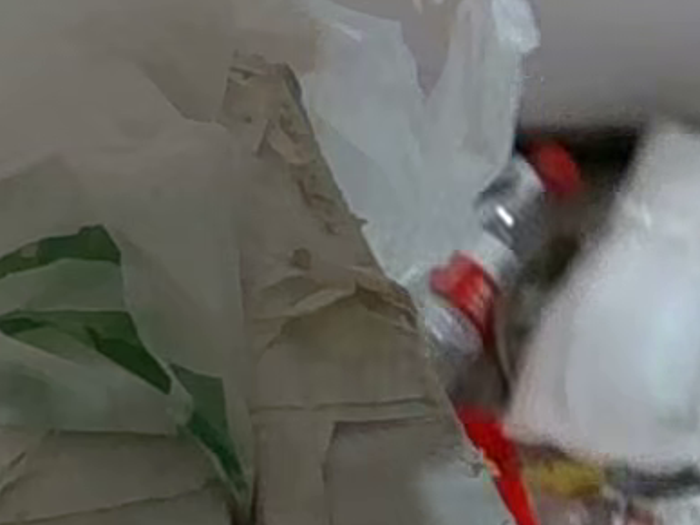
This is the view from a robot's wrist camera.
Prompt: How far is the point at 503,339 from where the picture was taken, in cm? Reply in plain English.
Response: That's 75.6 centimetres.

Prompt: What's the distance from my viewpoint to the point at 632,134, in cm? Reply in plain English.
Response: The depth is 86.7 centimetres.

Prompt: Is the gap between the camera and the point at 650,279 smaller than 110 centimetres? (Y/N)
Response: Y

Prompt: What's the camera's distance to the point at 565,69, in cm? Reply in plain English.
Response: Estimated at 77.2 centimetres.

Prompt: If you measured straight from the point at 605,362 to the point at 494,337 with a ruler, what would you get, in cm? Reply in plain English.
Response: That's roughly 8.1 centimetres.

